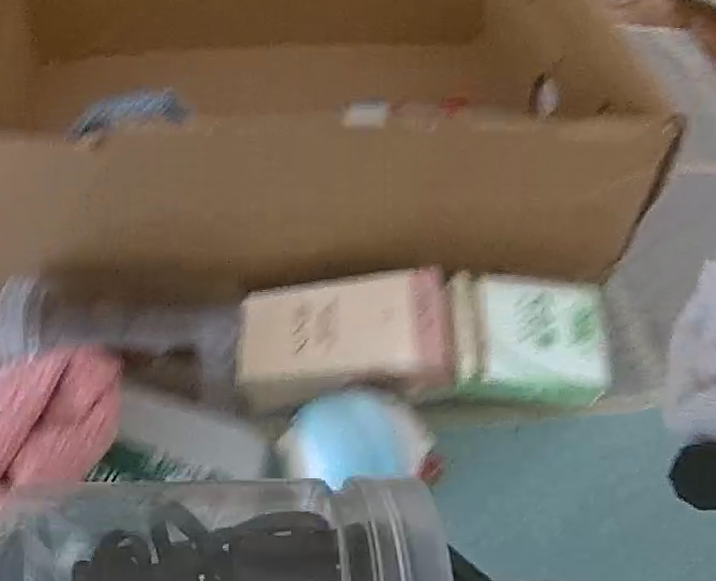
true distance the spot at pixel x=537, y=411 to the spot at pixel x=210, y=167 (centimeters)	16.6
farther object (the spot at pixel x=537, y=411 | the spot at pixel x=366, y=444)	spot at pixel x=537, y=411
the spot at pixel x=546, y=366 camera distance (centimeters)	30.1
the spot at pixel x=667, y=217 / the spot at pixel x=366, y=444 distance (centimeters)	24.8
estimated depth of the spot at pixel x=435, y=209 (centimeters)	30.8
